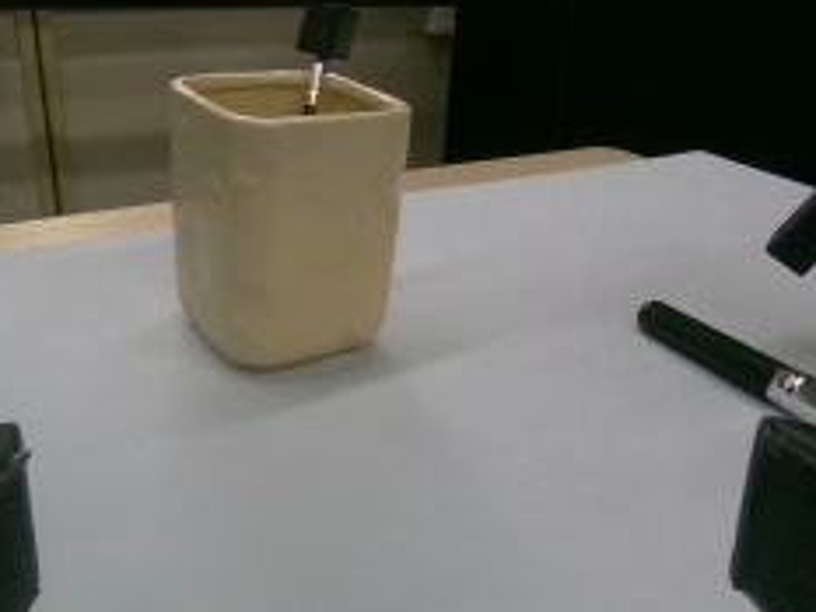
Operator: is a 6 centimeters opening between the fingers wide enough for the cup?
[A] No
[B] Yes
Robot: [A]
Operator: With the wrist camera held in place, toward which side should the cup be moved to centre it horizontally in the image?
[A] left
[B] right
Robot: [B]
